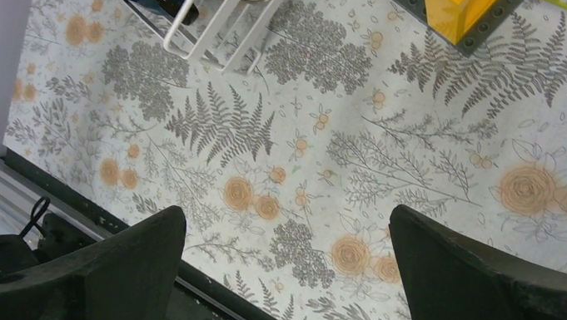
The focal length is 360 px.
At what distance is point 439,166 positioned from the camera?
335 mm

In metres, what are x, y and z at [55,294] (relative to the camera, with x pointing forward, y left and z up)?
(0.068, 0.044, -0.026)

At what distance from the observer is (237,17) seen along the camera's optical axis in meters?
0.425

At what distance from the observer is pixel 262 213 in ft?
1.357

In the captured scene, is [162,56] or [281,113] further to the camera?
[162,56]

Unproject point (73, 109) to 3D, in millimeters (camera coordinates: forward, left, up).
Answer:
(546, 317, 76)

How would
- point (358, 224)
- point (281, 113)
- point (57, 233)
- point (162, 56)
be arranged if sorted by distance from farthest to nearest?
point (57, 233) > point (162, 56) > point (281, 113) > point (358, 224)

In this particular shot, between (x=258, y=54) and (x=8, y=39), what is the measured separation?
1.632ft

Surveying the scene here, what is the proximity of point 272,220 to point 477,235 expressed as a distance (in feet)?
0.682

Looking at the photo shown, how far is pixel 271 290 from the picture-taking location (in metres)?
0.410

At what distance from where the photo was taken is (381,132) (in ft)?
1.170

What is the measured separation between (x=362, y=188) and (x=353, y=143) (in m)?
0.047

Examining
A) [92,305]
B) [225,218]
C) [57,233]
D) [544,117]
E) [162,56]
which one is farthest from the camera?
[57,233]

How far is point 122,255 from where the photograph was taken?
95mm

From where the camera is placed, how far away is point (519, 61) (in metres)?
0.308

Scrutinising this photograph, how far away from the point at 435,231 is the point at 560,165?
26.6cm

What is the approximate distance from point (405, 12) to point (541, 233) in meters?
0.235

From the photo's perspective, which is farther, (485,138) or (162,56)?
(162,56)

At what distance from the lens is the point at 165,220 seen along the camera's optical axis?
0.414 ft

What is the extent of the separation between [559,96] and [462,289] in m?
0.293

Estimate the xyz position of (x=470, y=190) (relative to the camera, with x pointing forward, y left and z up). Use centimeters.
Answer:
(32.4, -17.0, -2.8)

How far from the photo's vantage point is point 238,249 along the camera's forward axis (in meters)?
0.428

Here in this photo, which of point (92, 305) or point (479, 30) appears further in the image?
point (479, 30)
